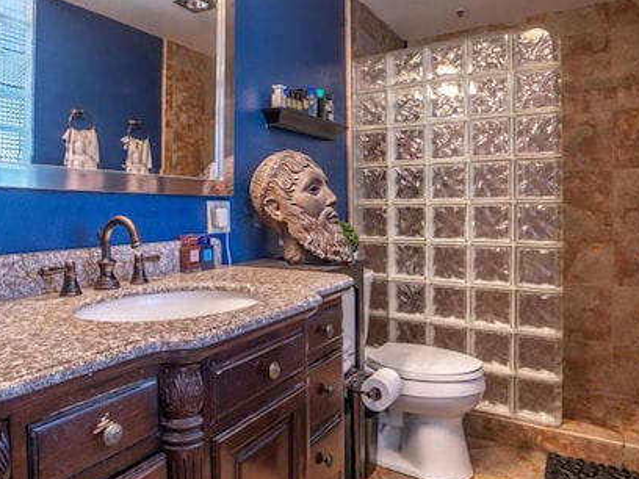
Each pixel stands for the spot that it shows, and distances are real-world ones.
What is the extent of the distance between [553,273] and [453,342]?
55 centimetres

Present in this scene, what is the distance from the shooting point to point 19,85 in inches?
41.0

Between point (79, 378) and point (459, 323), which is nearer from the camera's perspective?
point (79, 378)

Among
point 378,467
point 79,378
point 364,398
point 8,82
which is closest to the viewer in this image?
point 79,378

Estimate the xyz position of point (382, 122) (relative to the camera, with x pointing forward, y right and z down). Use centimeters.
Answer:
(245, 33, -62)

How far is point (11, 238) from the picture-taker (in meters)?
1.04

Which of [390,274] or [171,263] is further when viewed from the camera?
[390,274]

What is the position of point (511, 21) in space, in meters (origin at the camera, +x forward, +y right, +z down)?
(2.96, 1.20, -1.38)

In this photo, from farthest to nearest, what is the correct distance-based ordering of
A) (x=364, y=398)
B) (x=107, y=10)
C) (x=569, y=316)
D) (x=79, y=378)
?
(x=569, y=316)
(x=364, y=398)
(x=107, y=10)
(x=79, y=378)

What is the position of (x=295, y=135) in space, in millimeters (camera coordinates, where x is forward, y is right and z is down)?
(2103, -114, -478)

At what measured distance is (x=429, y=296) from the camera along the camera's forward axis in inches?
93.3

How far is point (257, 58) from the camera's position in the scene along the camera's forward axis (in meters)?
1.83

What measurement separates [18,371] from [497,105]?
2.13 meters

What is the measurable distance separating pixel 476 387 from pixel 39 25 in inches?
75.1

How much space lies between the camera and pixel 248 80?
5.87 feet

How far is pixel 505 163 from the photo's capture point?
7.12 feet

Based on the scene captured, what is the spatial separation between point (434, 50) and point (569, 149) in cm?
111

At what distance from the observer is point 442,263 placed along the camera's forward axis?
2332 mm

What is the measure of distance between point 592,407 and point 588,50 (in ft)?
6.46

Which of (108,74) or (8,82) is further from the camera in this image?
(108,74)

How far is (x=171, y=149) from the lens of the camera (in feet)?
4.76

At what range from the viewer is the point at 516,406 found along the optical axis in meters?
2.26

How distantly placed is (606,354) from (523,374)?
906mm
